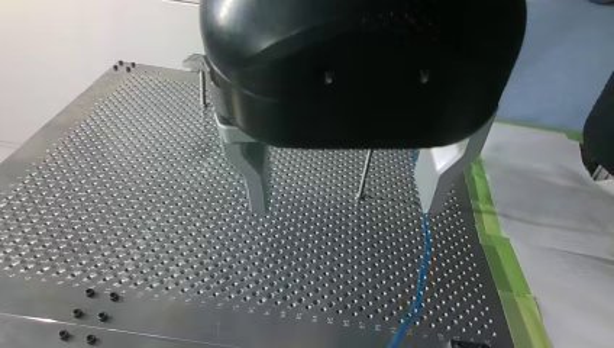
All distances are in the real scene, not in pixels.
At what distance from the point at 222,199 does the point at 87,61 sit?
3.756ft

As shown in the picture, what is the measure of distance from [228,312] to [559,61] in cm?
116.0

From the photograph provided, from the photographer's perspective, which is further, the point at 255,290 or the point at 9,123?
the point at 9,123

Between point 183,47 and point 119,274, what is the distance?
1.091 metres

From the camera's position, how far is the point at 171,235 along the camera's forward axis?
0.641 m

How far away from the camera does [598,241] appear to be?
765 millimetres

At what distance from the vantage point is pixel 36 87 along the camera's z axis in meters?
1.641

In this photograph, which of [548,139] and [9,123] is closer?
[548,139]

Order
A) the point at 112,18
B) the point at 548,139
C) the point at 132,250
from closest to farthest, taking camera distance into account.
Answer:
the point at 132,250
the point at 548,139
the point at 112,18

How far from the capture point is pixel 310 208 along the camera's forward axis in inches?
28.60

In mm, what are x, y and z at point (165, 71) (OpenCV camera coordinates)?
(-353, -280, 1065)

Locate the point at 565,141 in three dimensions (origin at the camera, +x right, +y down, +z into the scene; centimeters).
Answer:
(59.9, -10.9, 104.4)

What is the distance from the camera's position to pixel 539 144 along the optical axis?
1.014 meters

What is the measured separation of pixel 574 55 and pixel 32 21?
5.577 ft

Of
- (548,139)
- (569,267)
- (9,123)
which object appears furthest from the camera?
(9,123)

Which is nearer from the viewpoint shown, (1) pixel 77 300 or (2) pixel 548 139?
(1) pixel 77 300

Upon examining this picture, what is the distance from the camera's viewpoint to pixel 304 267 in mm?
623

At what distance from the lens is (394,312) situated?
57.9 cm

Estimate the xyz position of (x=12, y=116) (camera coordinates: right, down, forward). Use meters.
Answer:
(-1.184, -0.280, 1.740)

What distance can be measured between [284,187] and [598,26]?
3.673 ft

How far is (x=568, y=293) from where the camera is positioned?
2.149 ft

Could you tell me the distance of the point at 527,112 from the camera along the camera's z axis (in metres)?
1.161

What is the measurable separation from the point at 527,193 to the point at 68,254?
0.785m
